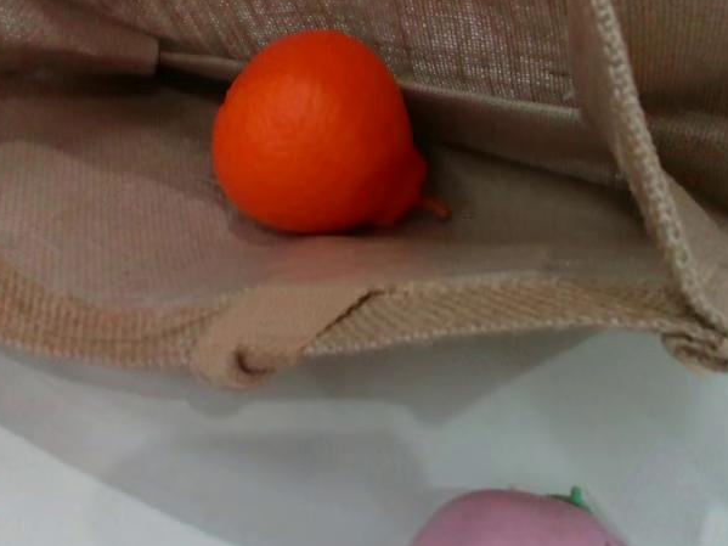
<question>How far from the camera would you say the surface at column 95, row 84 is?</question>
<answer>It's 36.1 cm away.</answer>
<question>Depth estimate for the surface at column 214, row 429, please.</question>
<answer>Approximately 25.8 cm.</answer>
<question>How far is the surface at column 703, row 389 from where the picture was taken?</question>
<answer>About 25.7 cm.</answer>
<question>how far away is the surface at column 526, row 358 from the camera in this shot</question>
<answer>Close to 27.0 cm.</answer>
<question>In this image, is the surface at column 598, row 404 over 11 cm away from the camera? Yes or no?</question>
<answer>yes</answer>
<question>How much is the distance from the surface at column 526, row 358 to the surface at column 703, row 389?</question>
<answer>6.1 cm or so.</answer>
